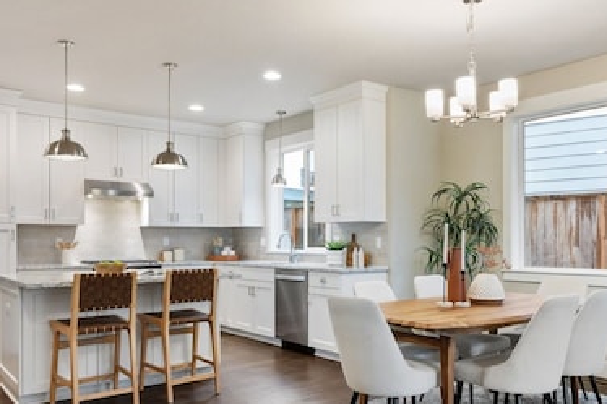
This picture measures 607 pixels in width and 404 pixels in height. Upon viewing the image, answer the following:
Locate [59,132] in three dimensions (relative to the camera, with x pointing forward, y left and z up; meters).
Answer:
(6.37, 2.73, 0.77)

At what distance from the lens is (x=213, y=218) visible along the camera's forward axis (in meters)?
7.52

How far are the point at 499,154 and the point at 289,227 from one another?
2830mm

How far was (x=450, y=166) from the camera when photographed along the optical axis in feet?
19.3

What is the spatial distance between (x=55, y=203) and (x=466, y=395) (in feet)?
15.5

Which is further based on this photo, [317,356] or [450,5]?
[317,356]

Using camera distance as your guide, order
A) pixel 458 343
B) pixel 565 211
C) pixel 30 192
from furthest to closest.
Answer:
pixel 30 192
pixel 565 211
pixel 458 343

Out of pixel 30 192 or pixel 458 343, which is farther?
pixel 30 192

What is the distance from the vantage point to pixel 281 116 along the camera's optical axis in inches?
274

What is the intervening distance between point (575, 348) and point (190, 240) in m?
5.43

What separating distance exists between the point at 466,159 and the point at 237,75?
95.8 inches

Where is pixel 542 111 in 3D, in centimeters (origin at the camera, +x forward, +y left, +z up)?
(511, -217, 81)

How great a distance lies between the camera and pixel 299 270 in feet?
18.5

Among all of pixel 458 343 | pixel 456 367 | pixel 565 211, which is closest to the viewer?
pixel 456 367

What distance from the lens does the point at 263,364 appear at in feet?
16.8

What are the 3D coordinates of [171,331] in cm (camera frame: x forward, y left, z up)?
(431, 103, -102)

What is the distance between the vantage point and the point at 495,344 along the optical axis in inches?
144

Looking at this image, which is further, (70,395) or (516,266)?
(516,266)

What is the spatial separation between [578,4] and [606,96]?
50.8 inches

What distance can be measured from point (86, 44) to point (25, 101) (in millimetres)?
2119

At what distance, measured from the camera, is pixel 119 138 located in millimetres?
6811

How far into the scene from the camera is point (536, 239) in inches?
207

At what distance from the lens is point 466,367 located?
302 centimetres
